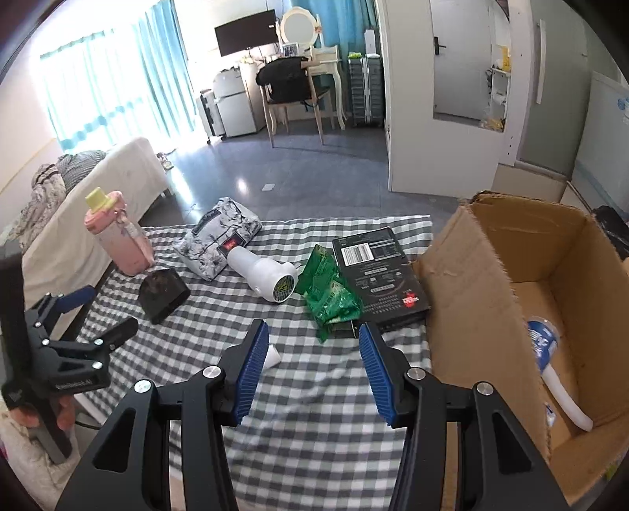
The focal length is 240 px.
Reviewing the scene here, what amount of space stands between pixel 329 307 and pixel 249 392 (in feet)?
0.524

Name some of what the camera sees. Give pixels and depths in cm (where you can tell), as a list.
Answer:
- blue-white tube [542, 340]
- green packet [330, 295]: 23.7 cm
- cardboard box [526, 283]

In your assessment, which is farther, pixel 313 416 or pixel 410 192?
pixel 410 192

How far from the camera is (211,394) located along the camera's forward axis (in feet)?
0.211

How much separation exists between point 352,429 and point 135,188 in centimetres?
180.1

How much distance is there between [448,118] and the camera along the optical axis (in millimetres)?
868

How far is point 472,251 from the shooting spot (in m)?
0.174

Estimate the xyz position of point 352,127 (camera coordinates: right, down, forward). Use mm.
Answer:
(352, -1289, 2014)

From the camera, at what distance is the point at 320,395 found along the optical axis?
0.198 metres

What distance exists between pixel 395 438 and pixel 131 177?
1834mm

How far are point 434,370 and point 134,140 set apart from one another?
194.4 centimetres

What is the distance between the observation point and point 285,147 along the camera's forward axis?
1855 millimetres

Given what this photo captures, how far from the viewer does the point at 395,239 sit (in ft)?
0.903

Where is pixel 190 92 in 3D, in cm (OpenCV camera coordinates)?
(-164.6, -227.8, 230.5)

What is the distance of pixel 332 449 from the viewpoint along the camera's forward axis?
16.4 centimetres

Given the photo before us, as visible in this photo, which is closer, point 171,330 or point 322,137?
point 171,330

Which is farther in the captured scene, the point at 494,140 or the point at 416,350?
the point at 494,140

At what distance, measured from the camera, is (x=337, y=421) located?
181 millimetres
